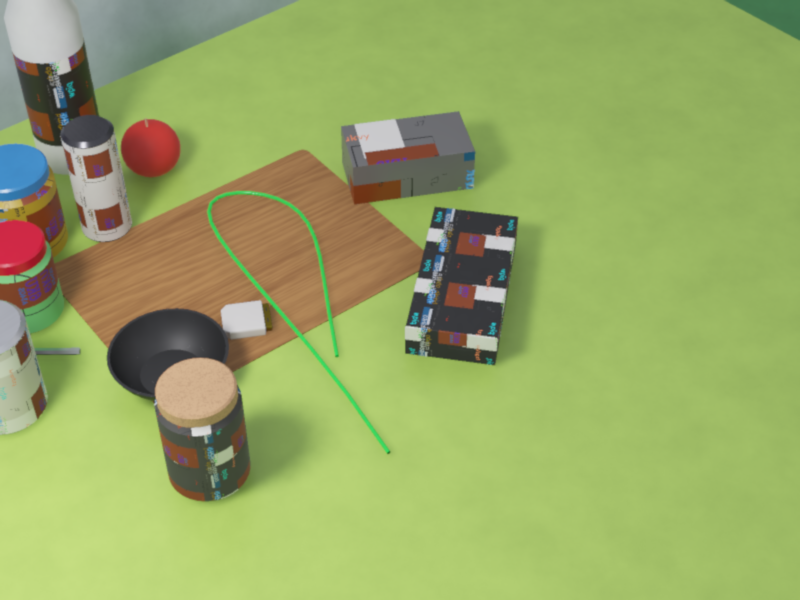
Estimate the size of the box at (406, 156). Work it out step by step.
Actual size ≈ 14.3 cm
Endpoints: (343, 165), (473, 148)
Size in the image = √((473 − 343)² + (165 − 148)²) = 131 px
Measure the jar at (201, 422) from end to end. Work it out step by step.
Actual size ≈ 12.9 cm
Endpoints: (189, 359), (217, 499)
Size in the image = √((217 − 189)² + (499 − 359)²) = 143 px
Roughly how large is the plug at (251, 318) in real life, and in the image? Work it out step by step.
Actual size ≈ 4.6 cm
Endpoints: (223, 322), (270, 316)
Size in the image = √((270 − 223)² + (322 − 316)²) = 47 px
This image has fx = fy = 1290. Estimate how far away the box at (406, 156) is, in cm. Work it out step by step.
Depth = focal length × actual size ÷ size in the image = 1290 × 14.3 ÷ 131 = 140.8 cm
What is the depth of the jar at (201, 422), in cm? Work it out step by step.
Depth = focal length × actual size ÷ size in the image = 1290 × 12.9 ÷ 143 = 116.4 cm
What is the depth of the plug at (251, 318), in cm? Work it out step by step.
Depth = focal length × actual size ÷ size in the image = 1290 × 4.6 ÷ 47 = 126.3 cm
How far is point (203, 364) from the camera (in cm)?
109.8
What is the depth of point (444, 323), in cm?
124.1
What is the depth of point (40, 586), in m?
1.078
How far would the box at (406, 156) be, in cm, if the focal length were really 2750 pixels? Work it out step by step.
Depth = focal length × actual size ÷ size in the image = 2750 × 14.3 ÷ 131 = 300.2 cm
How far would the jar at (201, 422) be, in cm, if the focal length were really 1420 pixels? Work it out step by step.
Depth = focal length × actual size ÷ size in the image = 1420 × 12.9 ÷ 143 = 128.1 cm
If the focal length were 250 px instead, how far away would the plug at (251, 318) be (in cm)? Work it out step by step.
Depth = focal length × actual size ÷ size in the image = 250 × 4.6 ÷ 47 = 24.5 cm
